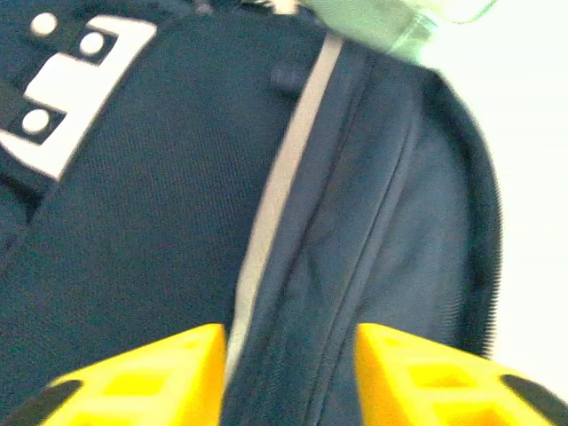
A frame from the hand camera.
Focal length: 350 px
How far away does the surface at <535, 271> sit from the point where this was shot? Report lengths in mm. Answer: It's about 343 mm away.
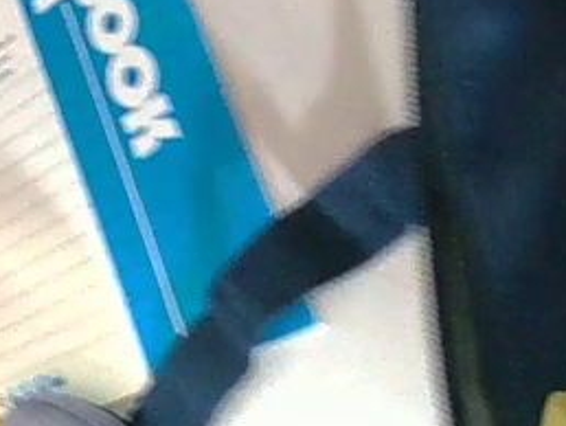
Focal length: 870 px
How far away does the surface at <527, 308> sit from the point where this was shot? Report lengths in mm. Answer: It's about 155 mm away.
